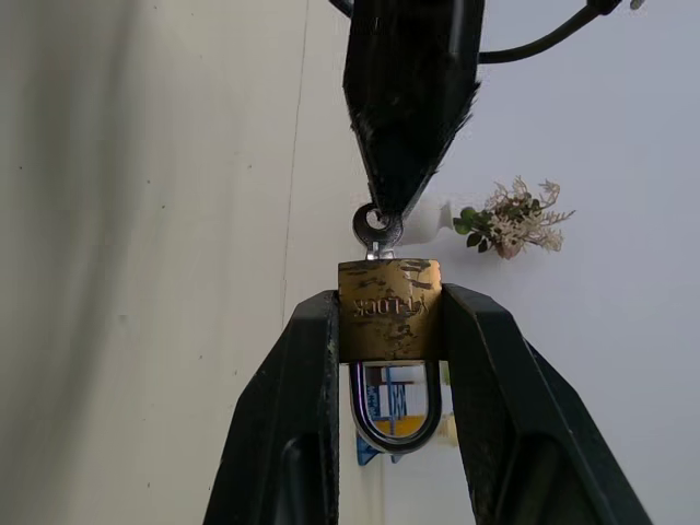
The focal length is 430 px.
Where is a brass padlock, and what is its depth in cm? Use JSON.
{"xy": [389, 295], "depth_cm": 9.6}
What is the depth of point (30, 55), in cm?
13.5
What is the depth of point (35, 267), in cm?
13.1
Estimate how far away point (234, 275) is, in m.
0.252
